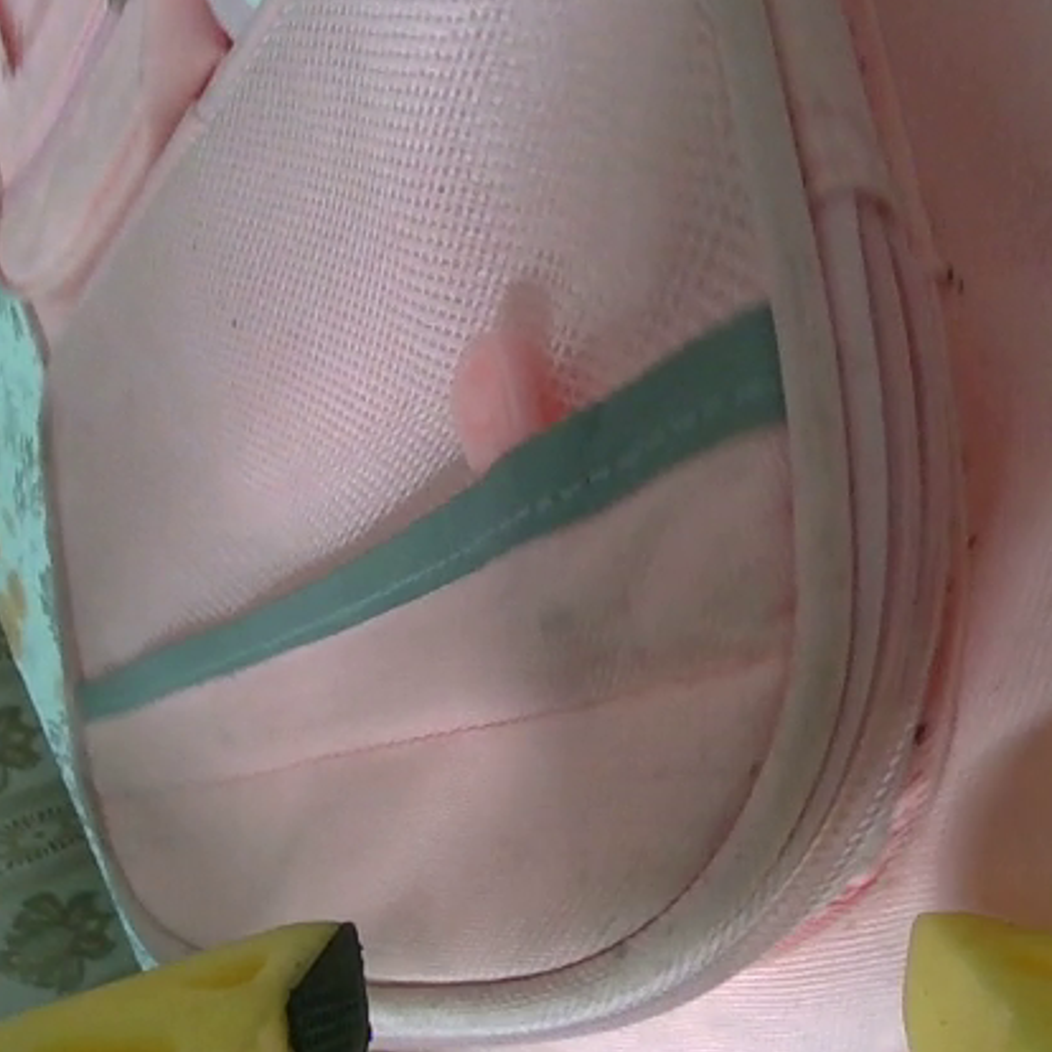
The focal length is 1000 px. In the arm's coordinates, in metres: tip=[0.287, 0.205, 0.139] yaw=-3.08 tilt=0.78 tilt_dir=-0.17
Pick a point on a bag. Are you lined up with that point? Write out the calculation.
Bag: at (740, 476)
Where the gripper would land, going straight down: (714, 905)
Offset right in the picture ≈ -0.004 m
Offset up in the picture ≈ 0.043 m
Picture right, in the arm's axes = (cos(yaw), sin(yaw)) = (cos(-3.08), sin(-3.08)) = (-0.998, -0.062)
Picture up, in the arm's axes = (-sin(yaw), cos(yaw)) = (0.062, -0.998)
Move = offset right × picture right + offset up × picture up = -0.004 × (-0.998, -0.062) + 0.043 × (0.062, -0.998) = (0.007, -0.043) m
New position = tip + move = (0.287, 0.205) + (0.007, -0.043) = (0.294, 0.162) m
Distance to move = √(0.007² + (-0.043)²) = 0.044 m
Lined up (within 0.02 m)? 0.044 ≥ 0.02, so no
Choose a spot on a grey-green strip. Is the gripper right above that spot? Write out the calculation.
Grey-green strip: at (717, 392)
Where the gripper would land, going straight down: (714, 905)
Offset right in the picture ≈ -0.008 m
Offset up in the picture ≈ 0.051 m
Picture right, in the arm's axes = (cos(yaw), sin(yaw)) = (cos(-3.08), sin(-3.08)) = (-0.998, -0.062)
Picture up, in the arm's axes = (-sin(yaw), cos(yaw)) = (0.062, -0.998)
Move = offset right × picture right + offset up × picture up = -0.008 × (-0.998, -0.062) + 0.051 × (0.062, -0.998) = (0.011, -0.050) m
New position = tip + move = (0.287, 0.205) + (0.011, -0.050) = (0.298, 0.155) m
Distance to move = √(0.011² + (-0.050)²) = 0.051 m
Lined up (within 0.02 m)? 0.051 ≥ 0.02, so no
